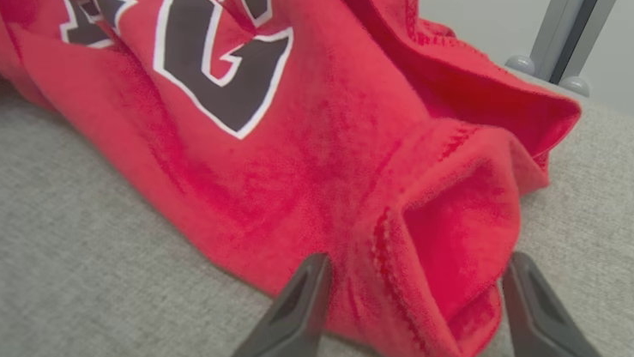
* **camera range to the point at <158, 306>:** 0.104 m
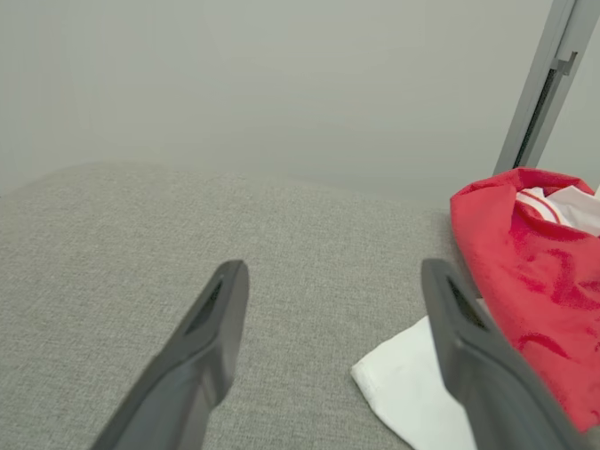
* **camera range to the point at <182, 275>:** 0.299 m
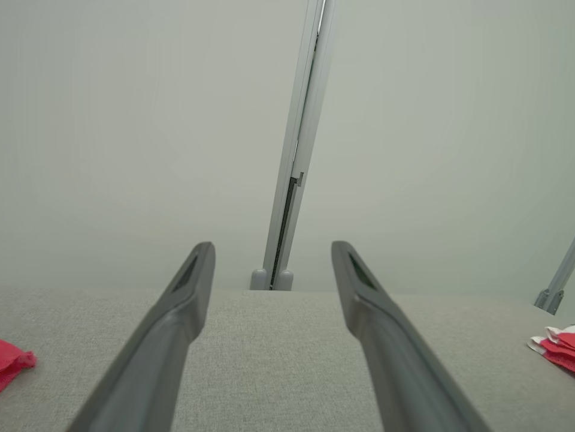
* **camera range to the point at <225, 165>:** 0.658 m
